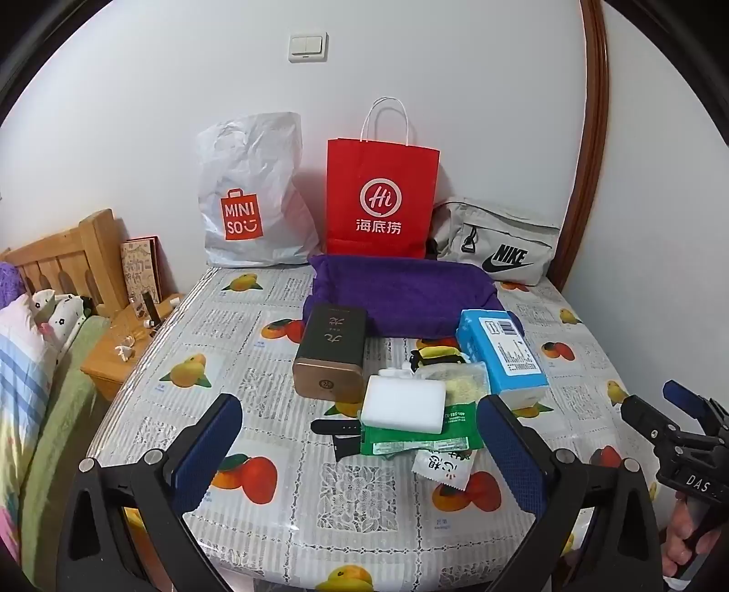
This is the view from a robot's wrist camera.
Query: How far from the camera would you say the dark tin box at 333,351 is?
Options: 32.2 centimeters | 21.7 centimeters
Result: 32.2 centimeters
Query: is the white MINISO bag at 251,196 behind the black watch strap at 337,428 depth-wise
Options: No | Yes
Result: Yes
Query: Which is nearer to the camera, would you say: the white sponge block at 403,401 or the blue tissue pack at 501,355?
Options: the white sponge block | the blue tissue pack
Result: the white sponge block
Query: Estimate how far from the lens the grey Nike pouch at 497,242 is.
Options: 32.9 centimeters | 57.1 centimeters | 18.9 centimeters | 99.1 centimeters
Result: 57.1 centimeters
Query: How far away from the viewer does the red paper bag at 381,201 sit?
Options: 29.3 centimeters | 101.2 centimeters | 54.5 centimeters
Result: 54.5 centimeters
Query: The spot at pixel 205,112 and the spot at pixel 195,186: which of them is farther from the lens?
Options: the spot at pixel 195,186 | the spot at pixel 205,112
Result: the spot at pixel 195,186
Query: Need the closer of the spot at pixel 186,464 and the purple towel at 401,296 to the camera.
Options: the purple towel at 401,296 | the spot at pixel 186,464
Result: the spot at pixel 186,464
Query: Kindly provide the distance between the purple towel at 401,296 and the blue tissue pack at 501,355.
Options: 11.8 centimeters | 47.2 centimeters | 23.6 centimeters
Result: 23.6 centimeters
